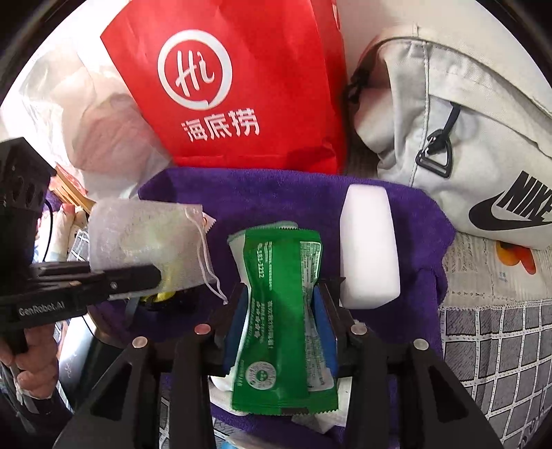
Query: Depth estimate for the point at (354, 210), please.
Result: 5.4 inches.
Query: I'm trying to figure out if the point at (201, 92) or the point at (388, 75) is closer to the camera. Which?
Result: The point at (388, 75).
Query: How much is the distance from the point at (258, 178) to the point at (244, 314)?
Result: 5.9 inches.
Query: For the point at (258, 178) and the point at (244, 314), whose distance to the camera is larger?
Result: The point at (258, 178).
